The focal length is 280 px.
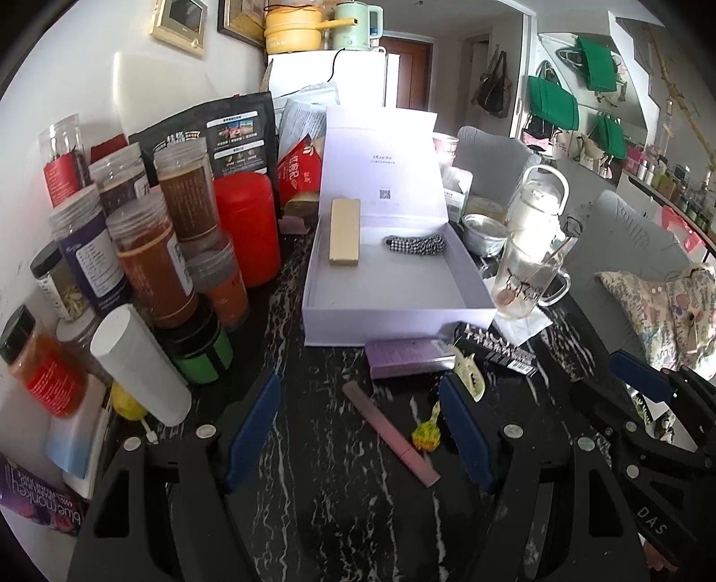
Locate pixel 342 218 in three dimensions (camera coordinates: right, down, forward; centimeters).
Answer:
(-2.2, -12.7, 39.8)

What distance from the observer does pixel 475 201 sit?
1.861 feet

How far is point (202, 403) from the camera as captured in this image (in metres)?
0.247

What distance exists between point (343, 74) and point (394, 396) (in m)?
1.074

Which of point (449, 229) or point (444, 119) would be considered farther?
point (444, 119)

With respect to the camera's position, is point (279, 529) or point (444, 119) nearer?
point (279, 529)

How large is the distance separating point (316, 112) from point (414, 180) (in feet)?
0.959

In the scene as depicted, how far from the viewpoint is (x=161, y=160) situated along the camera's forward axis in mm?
188

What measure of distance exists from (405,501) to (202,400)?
0.742 ft

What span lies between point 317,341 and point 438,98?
3695 mm

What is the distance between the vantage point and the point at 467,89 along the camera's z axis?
2103 mm

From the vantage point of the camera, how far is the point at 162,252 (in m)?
0.181

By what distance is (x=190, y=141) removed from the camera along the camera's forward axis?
19.6 centimetres

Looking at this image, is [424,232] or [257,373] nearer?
[257,373]

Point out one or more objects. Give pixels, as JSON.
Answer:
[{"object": "open lilac box", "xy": [393, 309]}]

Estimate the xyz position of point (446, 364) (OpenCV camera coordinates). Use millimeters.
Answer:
(93, 64, 268)

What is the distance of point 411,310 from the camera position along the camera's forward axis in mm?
281

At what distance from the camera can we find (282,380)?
27.9 centimetres
